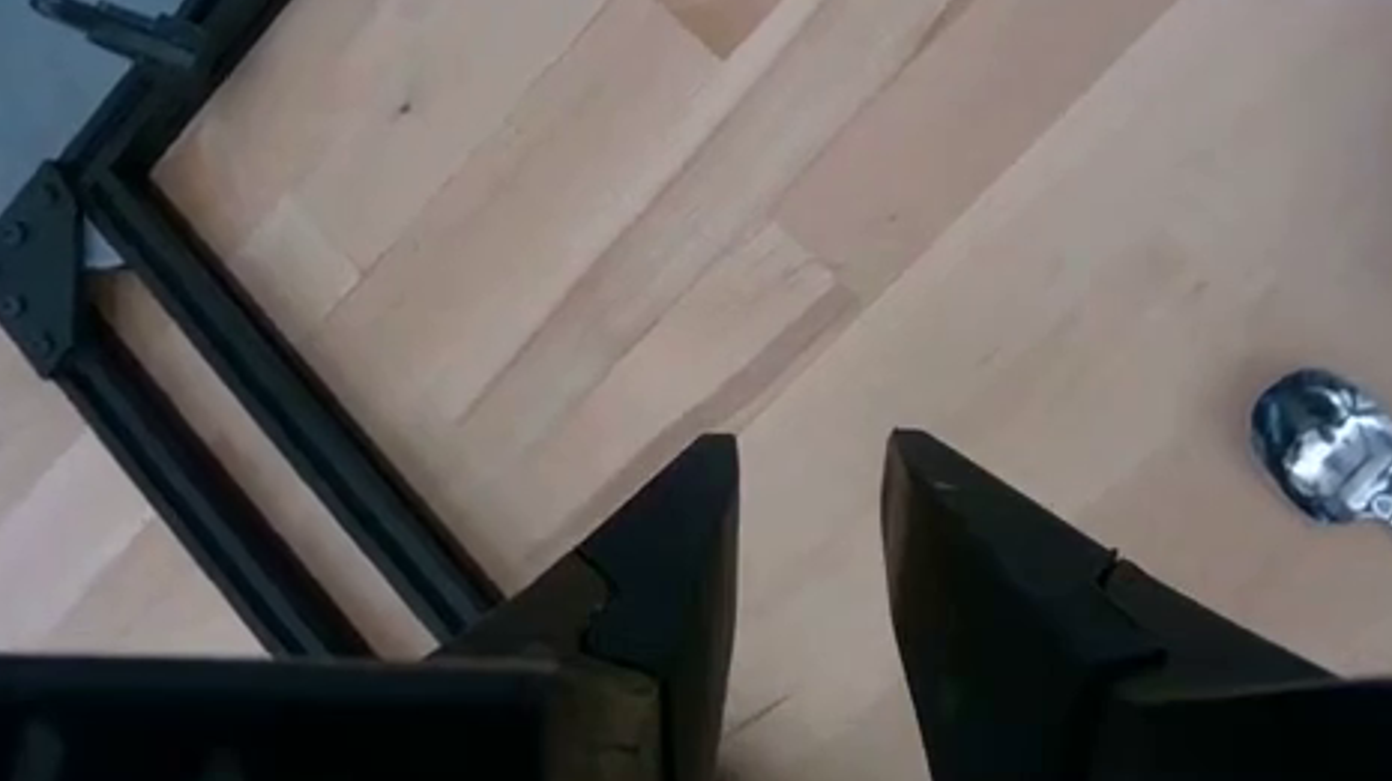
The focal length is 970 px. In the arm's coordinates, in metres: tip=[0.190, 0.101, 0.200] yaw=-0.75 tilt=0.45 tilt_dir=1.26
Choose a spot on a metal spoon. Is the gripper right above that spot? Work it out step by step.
Metal spoon: at (1327, 438)
Spot straight below the gripper: (883, 409)
Gap right in the image ~ 0.129 m
Gap up in the image ~ -0.007 m
Image right, in the arm's axes = (cos(yaw), sin(yaw)) = (cos(-0.75), sin(-0.75)) = (0.732, -0.682)
Image up, in the arm's axes = (-sin(yaw), cos(yaw)) = (0.682, 0.732)
Move = gap right * image right + gap up * image up = 0.129 * (0.732, -0.682) + (-0.007) * (0.682, 0.732) = (0.090, -0.093) m
New position = tip + move = (0.190, 0.101) + (0.090, -0.093) = (0.280, 0.008) m
Length of the move = sqrt(0.090**2 + (-0.093)**2) = 0.129 m
Lined up (within 0.02 m)? 0.129 >= 0.02, so no
